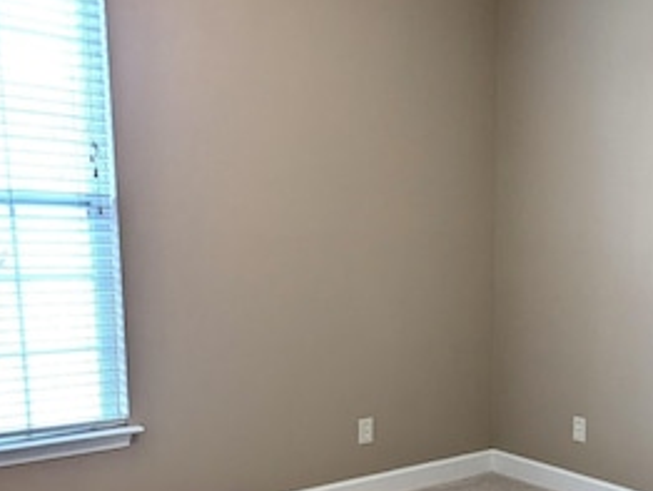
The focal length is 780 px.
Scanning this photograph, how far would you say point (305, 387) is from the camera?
3456 millimetres

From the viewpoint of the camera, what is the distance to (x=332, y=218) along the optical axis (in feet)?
11.5

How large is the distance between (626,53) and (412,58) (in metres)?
0.98

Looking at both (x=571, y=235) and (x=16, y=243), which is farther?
(x=571, y=235)

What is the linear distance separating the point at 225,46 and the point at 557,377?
80.2 inches

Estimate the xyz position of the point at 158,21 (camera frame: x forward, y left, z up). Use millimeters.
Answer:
(3156, 559, 781)

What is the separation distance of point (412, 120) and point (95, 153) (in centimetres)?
139

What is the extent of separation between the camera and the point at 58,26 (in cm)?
300

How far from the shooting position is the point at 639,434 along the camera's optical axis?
10.4 feet

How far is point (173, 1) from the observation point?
318 cm

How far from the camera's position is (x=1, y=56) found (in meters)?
2.91

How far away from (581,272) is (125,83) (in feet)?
6.59

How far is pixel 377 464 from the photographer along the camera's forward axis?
3650mm

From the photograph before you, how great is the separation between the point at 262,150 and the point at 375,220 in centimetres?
59

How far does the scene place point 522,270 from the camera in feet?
12.5

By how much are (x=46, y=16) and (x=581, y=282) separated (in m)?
2.30

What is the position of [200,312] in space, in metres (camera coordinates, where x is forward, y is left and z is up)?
(3.23, 0.47, -0.28)

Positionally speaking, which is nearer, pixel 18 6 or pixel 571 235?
pixel 18 6

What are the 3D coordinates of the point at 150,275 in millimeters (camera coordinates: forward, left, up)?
(3144, 622, -131)

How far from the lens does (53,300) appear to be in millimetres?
2983
